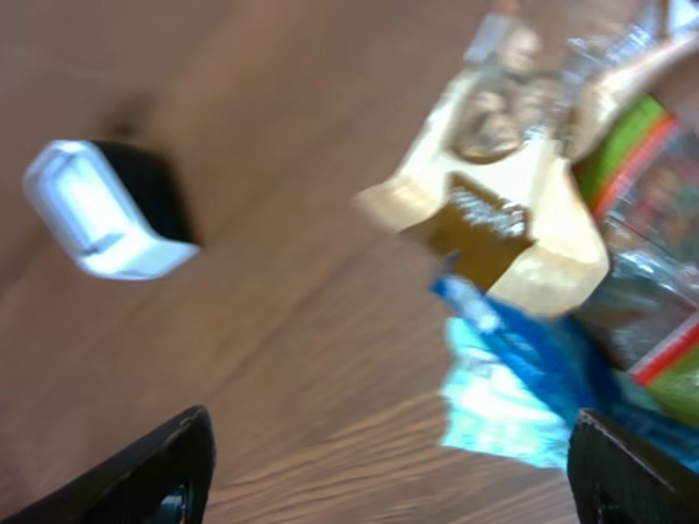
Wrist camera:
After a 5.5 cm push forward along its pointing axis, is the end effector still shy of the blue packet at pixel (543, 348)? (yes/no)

yes

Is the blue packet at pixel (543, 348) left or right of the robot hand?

right

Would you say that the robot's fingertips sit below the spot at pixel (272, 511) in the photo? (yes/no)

no

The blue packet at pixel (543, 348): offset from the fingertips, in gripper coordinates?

right: 8.0 cm, then down: 7.2 cm, then forward: 13.2 cm

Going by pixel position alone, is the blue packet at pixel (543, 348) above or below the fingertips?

above

